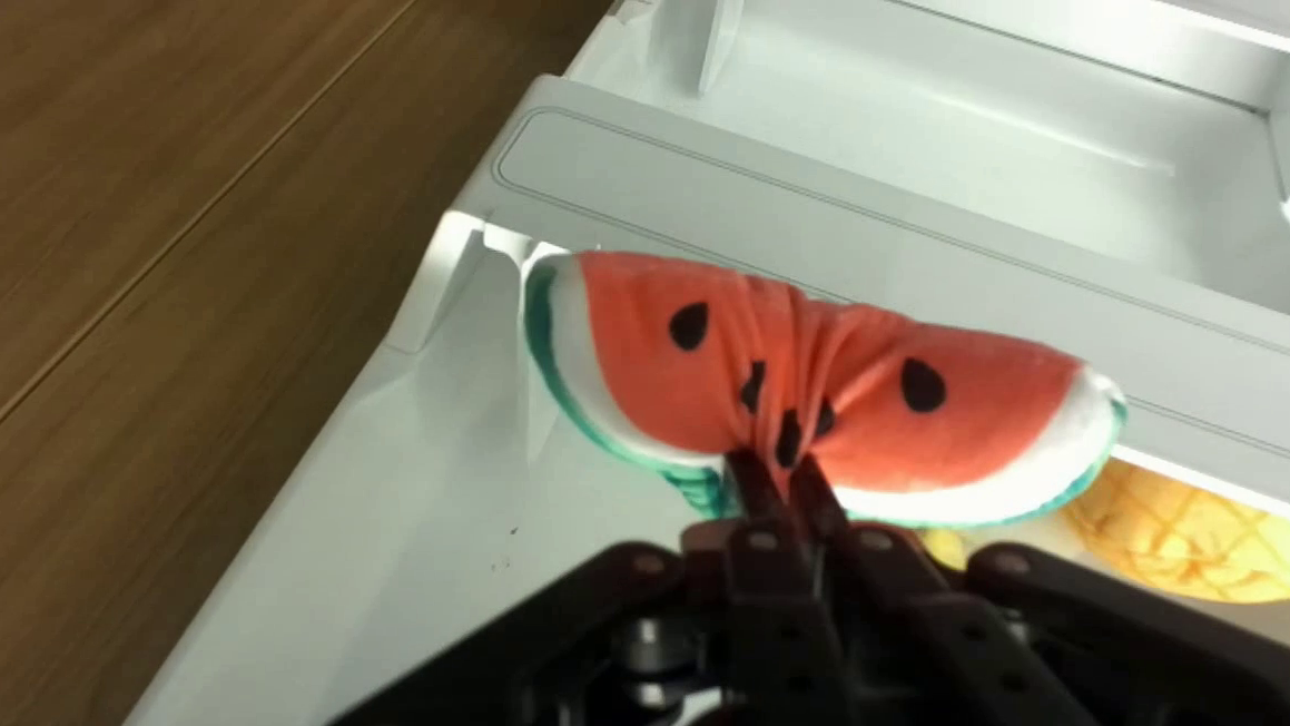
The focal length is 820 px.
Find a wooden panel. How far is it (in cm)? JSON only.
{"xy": [121, 256], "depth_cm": 63.6}
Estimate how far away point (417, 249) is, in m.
0.680
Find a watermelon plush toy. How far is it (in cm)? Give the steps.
Position in the image: (814, 357)
Edge pixels: (530, 346), (1091, 479)
Span in pixels = sqrt((1091 - 530)**2 + (479 - 346)**2) = 577 px
Real span ~ 11.6 cm
Depth = focal length * real span / span in pixels = 820 * 11.6 / 577 = 16.5 cm
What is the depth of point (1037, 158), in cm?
60.7
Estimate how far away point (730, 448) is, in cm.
16.3
